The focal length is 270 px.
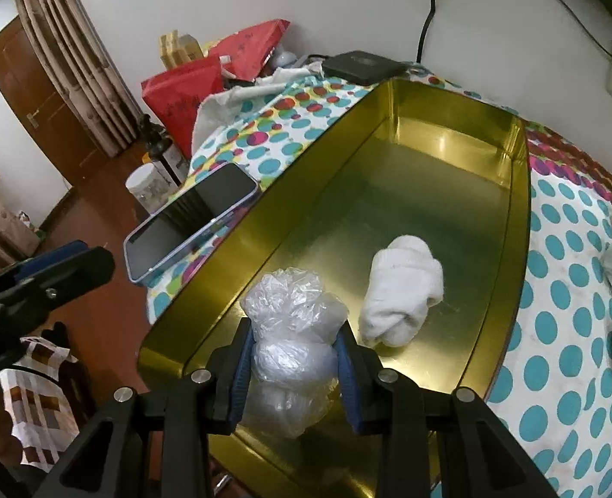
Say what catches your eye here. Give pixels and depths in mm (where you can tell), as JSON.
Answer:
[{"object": "gold metal tin", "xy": [485, 241], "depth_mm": 170}, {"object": "crumpled clear plastic bag", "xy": [295, 310]}, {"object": "dark phone", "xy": [192, 219], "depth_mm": 233}, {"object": "rolled white sock", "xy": [403, 288], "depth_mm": 116}]

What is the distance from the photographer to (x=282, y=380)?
95 millimetres

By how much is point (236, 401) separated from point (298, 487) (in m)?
0.095

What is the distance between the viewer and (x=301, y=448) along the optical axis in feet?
0.401

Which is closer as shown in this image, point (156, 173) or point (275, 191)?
point (275, 191)

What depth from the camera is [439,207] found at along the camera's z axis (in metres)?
0.196

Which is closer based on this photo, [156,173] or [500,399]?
[500,399]

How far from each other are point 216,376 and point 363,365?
50 millimetres

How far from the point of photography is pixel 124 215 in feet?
4.436

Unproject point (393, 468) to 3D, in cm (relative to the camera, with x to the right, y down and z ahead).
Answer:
(2.0, 4.7, 4.1)

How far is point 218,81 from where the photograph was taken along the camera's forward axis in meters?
0.338

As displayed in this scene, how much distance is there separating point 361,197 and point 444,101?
0.497 ft

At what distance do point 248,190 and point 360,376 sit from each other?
0.195 metres

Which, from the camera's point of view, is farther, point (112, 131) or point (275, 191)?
point (112, 131)

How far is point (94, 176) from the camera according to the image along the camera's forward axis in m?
1.913

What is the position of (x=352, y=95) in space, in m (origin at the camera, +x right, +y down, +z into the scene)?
(0.067, -0.215, 0.323)

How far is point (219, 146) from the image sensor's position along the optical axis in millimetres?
340

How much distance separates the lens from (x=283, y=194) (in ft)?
0.589
